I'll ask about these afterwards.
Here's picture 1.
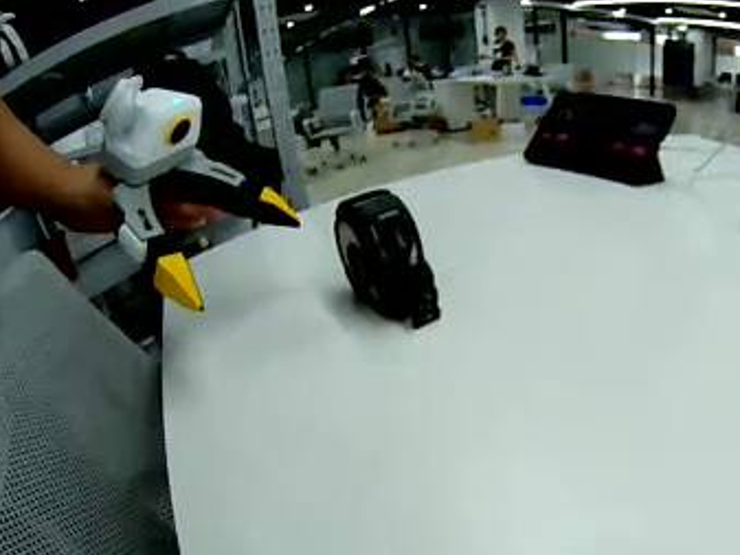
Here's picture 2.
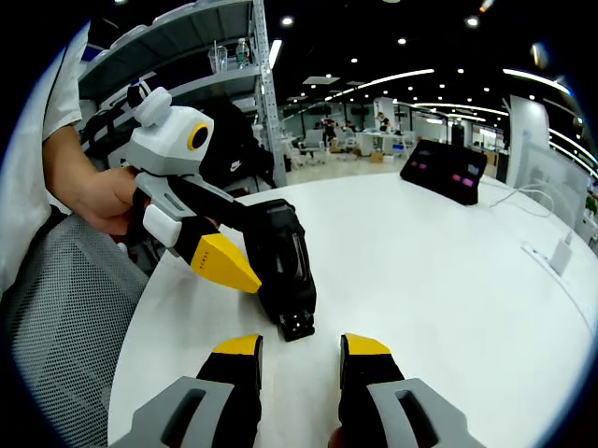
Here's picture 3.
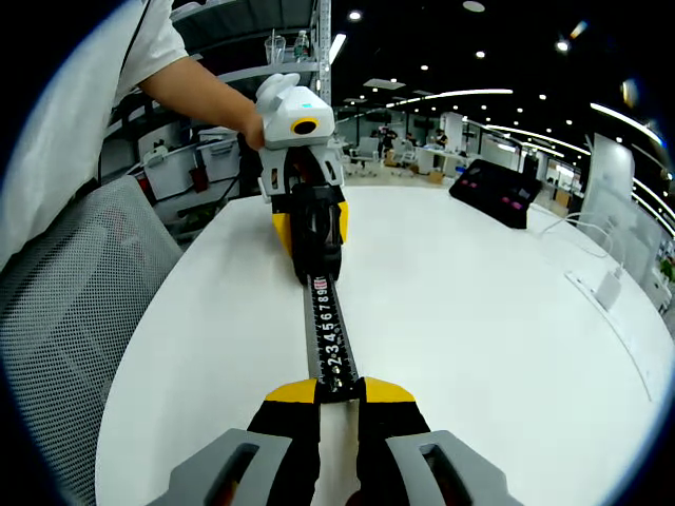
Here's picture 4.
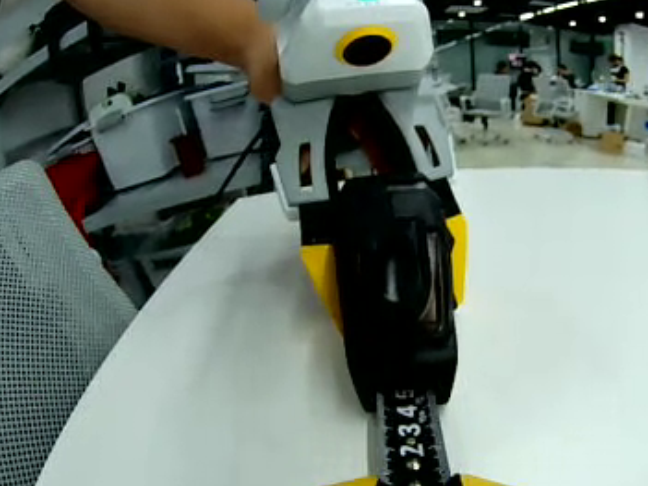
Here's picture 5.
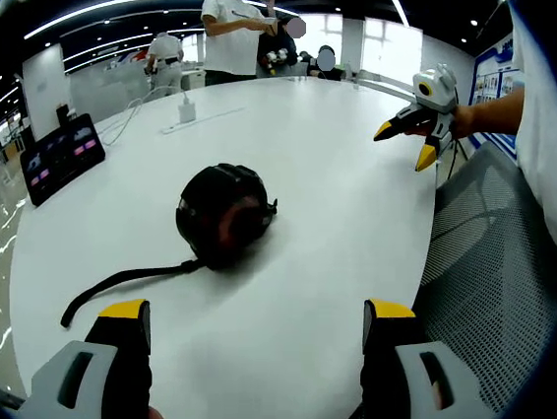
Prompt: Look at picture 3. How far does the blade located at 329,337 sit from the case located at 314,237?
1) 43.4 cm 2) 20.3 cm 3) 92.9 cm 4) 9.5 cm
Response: 4)

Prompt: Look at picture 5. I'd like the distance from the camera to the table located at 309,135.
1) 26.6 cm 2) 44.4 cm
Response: 2)

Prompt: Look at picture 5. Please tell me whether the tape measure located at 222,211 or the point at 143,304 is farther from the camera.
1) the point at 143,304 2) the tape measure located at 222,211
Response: 2)

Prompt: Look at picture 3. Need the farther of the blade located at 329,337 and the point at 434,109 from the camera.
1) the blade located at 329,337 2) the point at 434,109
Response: 2)

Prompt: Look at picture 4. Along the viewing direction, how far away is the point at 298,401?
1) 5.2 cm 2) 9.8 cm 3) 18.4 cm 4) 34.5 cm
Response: 3)

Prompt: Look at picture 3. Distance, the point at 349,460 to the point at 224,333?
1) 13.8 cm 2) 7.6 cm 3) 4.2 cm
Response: 1)

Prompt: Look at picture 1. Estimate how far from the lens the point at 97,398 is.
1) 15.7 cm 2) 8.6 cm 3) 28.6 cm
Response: 3)

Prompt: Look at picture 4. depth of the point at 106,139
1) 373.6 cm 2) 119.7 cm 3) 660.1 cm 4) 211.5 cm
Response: 2)

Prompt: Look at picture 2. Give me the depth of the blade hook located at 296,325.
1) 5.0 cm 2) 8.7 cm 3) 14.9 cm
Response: 3)

